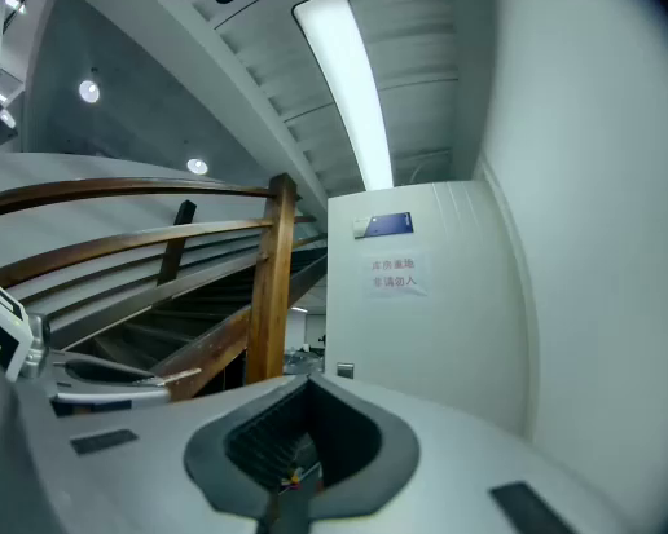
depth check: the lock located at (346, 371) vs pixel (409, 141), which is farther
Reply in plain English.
Of the two, the lock located at (346, 371) and pixel (409, 141), the farther is pixel (409, 141).
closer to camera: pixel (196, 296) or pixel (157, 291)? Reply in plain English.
Checking pixel (196, 296) against pixel (157, 291), the one with less depth is pixel (157, 291).
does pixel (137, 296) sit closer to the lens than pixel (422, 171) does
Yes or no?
Yes.
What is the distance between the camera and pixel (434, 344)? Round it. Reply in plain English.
From the lens, pixel (434, 344) is about 71 centimeters away.
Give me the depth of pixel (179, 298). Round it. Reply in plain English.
In this image, the depth of pixel (179, 298) is roughly 154 centimeters.
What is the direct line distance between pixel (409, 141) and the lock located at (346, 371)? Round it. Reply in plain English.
Between pixel (409, 141) and the lock located at (346, 371), the distance is 151 centimeters.
